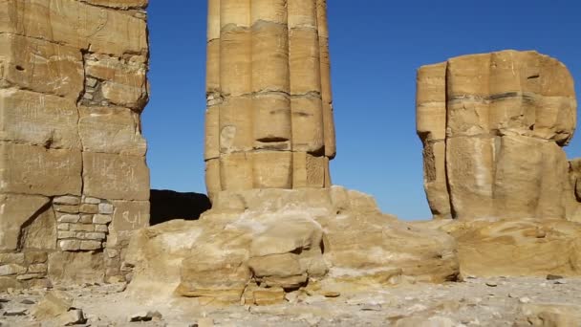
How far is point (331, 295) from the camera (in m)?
7.293
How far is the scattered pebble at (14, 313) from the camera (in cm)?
729.1
